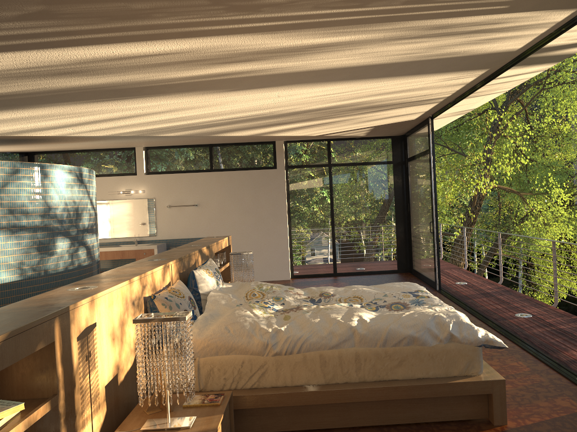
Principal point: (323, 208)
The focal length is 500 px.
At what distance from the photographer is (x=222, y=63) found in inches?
106

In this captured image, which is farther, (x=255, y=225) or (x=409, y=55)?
(x=255, y=225)

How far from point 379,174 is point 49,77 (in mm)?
7015

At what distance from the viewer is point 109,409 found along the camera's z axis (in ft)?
7.87

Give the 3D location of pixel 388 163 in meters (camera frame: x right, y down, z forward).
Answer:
(1.18, -0.81, 8.99)

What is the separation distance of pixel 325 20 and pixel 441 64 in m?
1.76

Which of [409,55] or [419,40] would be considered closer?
[419,40]

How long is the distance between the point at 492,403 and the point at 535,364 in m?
1.19

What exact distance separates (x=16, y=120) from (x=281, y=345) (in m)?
2.07

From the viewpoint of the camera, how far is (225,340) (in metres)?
2.97

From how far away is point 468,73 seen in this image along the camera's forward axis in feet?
14.6

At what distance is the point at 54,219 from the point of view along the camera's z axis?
3656 millimetres

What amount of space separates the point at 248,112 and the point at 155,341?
7.67 feet

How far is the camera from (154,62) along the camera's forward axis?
2459 mm

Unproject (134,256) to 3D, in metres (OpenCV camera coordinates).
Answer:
(-3.11, 0.80, 8.21)

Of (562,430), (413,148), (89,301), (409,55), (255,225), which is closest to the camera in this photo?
(89,301)

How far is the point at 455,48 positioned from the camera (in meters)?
3.43

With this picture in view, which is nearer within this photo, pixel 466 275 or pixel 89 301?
pixel 89 301

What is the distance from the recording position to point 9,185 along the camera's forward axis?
3348 millimetres

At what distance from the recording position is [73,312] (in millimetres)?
2088

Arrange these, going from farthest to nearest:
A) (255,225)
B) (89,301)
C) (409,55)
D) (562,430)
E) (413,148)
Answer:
(255,225) → (413,148) → (409,55) → (562,430) → (89,301)

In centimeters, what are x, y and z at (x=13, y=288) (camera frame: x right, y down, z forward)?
(-208, 54, 335)

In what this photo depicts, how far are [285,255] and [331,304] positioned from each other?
5289 mm
